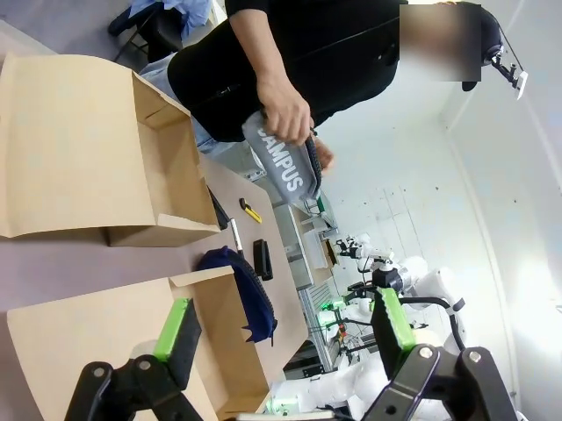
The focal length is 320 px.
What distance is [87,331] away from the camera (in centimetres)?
23.9

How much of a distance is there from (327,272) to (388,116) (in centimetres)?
182.3

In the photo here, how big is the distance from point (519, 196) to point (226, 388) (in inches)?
109.43

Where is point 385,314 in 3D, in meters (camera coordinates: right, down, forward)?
(0.042, 0.040, 0.120)

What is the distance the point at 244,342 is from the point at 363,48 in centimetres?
67.4

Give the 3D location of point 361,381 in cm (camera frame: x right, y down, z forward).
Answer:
(25.9, 53.8, 90.7)

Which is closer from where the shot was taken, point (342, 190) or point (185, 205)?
point (185, 205)

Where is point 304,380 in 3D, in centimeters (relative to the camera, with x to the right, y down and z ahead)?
(8.2, 57.5, 100.7)

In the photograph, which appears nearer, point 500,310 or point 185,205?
point 185,205

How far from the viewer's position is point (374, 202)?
330.2cm

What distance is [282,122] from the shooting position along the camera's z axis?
52.1cm

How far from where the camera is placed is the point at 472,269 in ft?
9.474

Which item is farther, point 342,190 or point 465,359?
point 342,190

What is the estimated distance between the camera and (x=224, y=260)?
57.3cm

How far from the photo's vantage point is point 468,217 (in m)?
3.001

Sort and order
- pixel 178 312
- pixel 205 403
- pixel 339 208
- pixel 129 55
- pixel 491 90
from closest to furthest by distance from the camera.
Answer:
pixel 178 312
pixel 205 403
pixel 129 55
pixel 491 90
pixel 339 208

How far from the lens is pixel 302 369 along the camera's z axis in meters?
2.198

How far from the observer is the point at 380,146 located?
11.074 ft

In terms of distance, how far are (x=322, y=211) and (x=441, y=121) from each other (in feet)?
7.380

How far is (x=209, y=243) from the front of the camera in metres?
0.658

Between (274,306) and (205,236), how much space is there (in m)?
0.467

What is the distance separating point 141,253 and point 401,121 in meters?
3.300

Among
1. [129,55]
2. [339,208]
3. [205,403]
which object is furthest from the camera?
[339,208]
